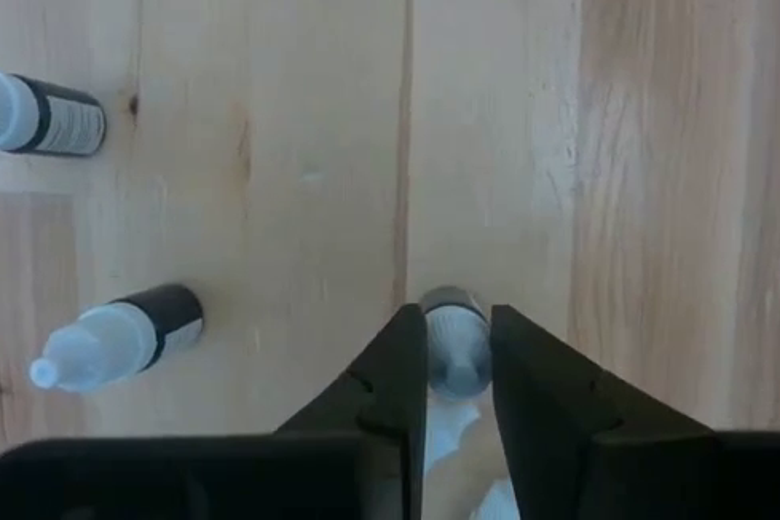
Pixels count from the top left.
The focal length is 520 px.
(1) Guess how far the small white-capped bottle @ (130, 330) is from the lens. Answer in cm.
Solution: 11.5 centimetres
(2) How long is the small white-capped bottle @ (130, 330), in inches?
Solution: 1.7 inches
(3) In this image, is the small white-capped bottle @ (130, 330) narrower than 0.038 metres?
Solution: Yes
